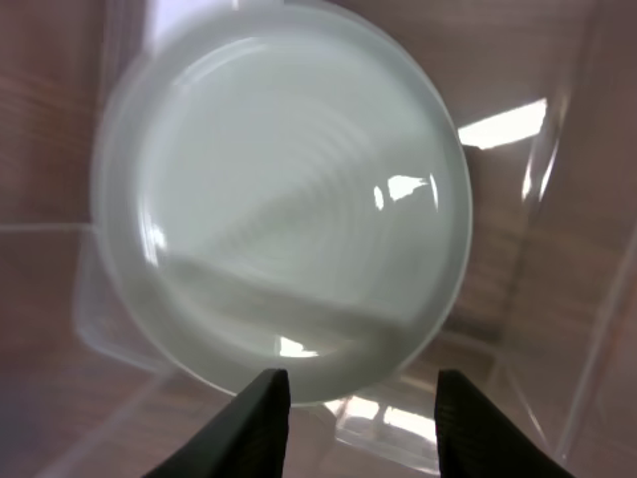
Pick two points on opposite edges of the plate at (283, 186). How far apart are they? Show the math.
Actual size ≈ 19.8 cm
Edge pixels: (98, 244), (464, 165)
Size in the image = √((464 - 98)² + (244 - 165)²) = 374 px
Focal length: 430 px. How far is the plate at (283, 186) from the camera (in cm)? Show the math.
Distance from the camera = focal length × actual size / size in the image = 430 × 19.8 / 374 = 22.8 cm
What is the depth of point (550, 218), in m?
0.198
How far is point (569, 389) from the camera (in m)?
0.205
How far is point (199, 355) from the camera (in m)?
0.233
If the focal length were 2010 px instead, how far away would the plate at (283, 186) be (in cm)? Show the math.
Distance from the camera = focal length × actual size / size in the image = 2010 × 19.8 / 374 = 106.4 cm
